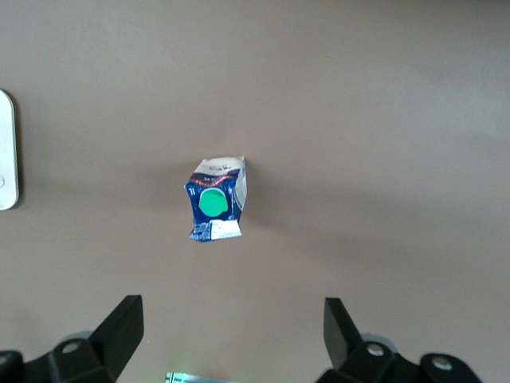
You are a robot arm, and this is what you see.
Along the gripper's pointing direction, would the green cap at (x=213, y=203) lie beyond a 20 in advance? No
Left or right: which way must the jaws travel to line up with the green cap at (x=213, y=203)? Hmm, left.
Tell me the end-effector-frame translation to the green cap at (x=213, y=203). It's 1.6 in left, 0.9 in up and 8.5 in forward in the gripper's frame.
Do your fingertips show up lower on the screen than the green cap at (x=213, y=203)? Yes.
